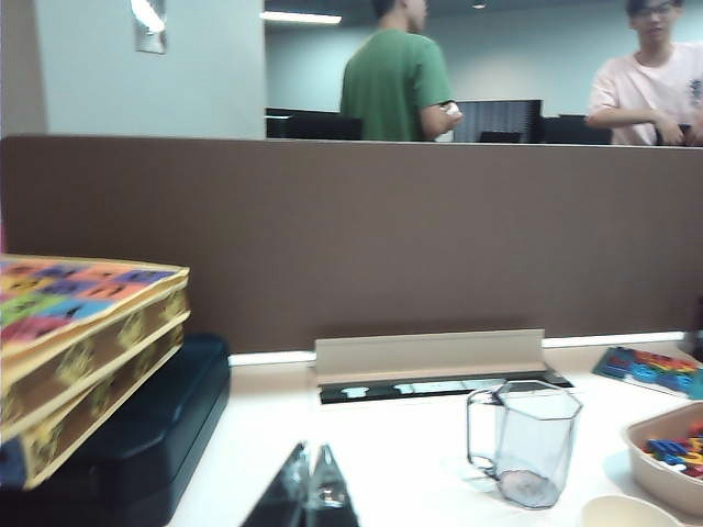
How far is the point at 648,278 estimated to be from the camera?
0.854 meters

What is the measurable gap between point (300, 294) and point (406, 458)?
0.297 m

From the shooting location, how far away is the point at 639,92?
83.72 inches

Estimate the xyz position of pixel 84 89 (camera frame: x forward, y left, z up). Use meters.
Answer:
(1.681, 0.928, 0.589)

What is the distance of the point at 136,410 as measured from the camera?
0.479 meters

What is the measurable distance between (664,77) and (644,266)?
163.1cm

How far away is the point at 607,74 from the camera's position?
2236 mm

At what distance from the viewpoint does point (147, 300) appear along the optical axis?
0.491 m

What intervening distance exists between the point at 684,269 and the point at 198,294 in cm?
80.6

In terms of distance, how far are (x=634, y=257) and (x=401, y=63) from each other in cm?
126.8

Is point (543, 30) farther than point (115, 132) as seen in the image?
Yes

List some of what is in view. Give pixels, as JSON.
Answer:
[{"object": "clear measuring cup", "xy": [526, 445]}]

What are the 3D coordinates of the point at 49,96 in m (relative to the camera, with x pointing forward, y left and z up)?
(1.592, 0.989, 0.538)

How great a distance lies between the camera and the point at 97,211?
675 millimetres

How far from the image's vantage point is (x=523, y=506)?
1.604 ft

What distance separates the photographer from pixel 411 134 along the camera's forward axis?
6.274 feet

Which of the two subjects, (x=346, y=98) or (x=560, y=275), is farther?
(x=346, y=98)

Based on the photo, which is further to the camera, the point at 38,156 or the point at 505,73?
the point at 505,73
